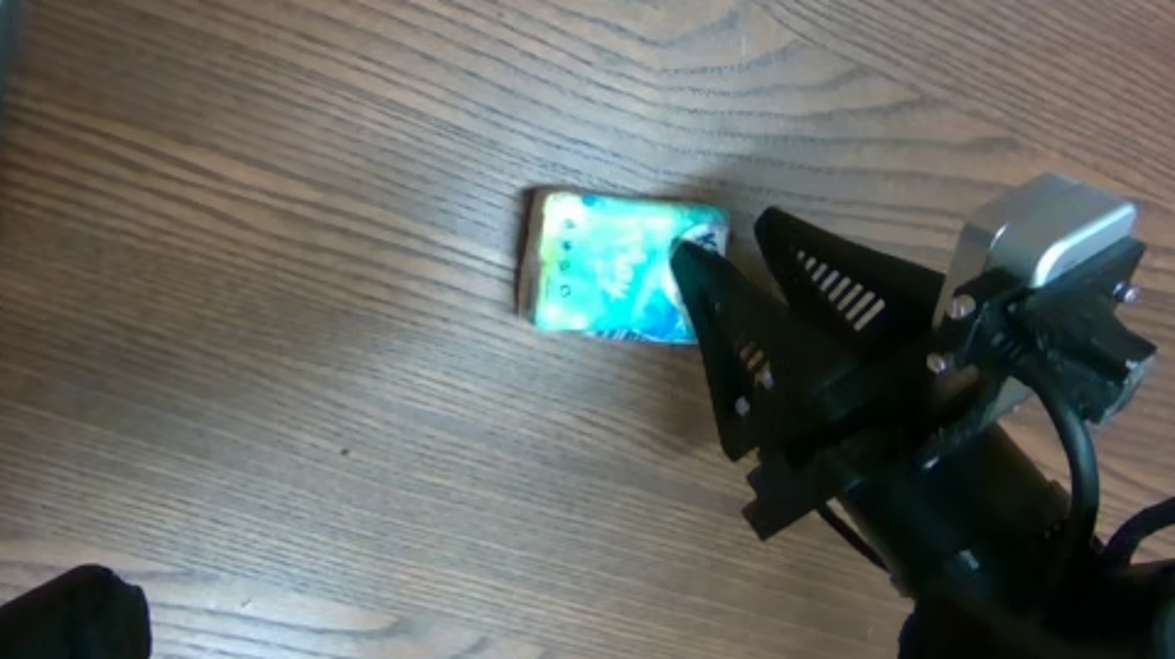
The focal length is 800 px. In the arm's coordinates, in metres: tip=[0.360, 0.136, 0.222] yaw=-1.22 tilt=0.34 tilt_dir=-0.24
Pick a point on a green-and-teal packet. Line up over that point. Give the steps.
Green-and-teal packet: at (598, 286)
Spot straight below the gripper: (403, 320)
Gap right in the image ≈ 0.071 m
Gap up in the image ≈ 0.017 m
Image right, in the arm's axes = (cos(yaw), sin(yaw)) = (cos(-1.22), sin(-1.22)) = (0.344, -0.939)
Image up, in the arm's axes = (-sin(yaw), cos(yaw)) = (0.939, 0.344)
Move = gap right * image right + gap up * image up = 0.071 * (0.344, -0.939) + 0.017 * (0.939, 0.344) = (0.040, -0.061) m
Target = tip + move = (0.360, 0.136) + (0.040, -0.061) = (0.400, 0.075) m
Distance to move = sqrt(0.040^2 + (-0.061)^2) = 0.073 m
Lined up already (within 0.02 m)? 0.073 >= 0.02, so no
